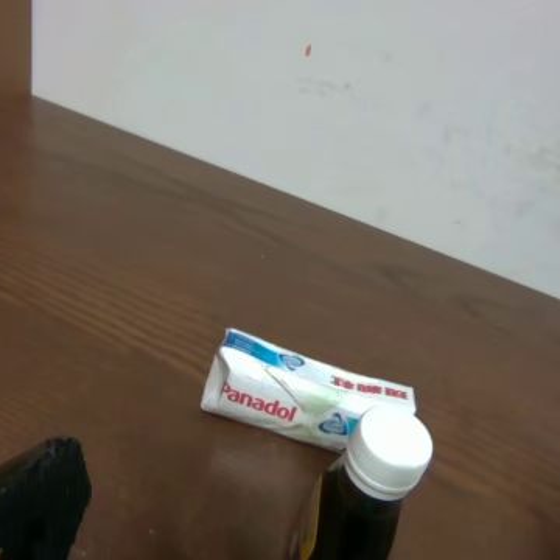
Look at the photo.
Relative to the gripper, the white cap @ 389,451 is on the right.
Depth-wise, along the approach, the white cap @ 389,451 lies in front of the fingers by 7 centimetres.
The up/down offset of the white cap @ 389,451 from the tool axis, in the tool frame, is 6 centimetres down.
